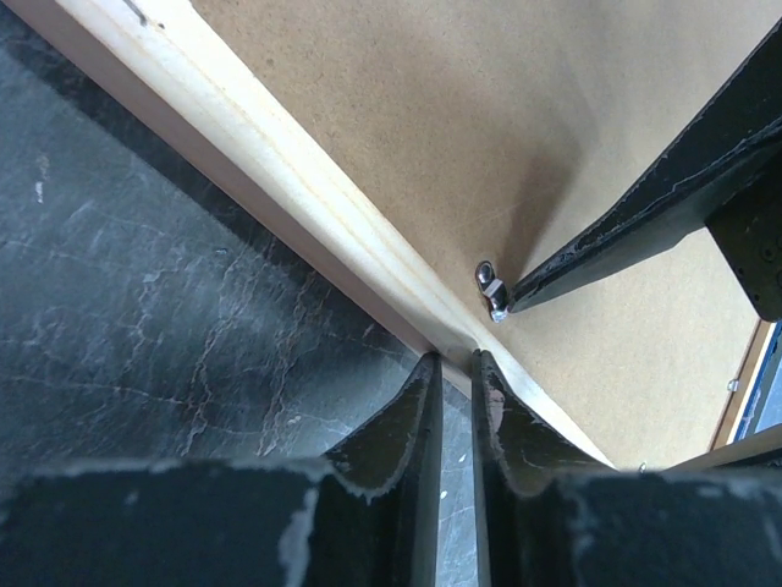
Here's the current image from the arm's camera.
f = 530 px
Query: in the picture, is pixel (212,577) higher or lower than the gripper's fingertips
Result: lower
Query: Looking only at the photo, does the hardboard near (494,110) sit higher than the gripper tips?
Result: yes
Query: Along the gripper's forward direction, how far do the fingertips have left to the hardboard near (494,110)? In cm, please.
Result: 5.5 cm
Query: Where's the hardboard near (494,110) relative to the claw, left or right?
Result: right
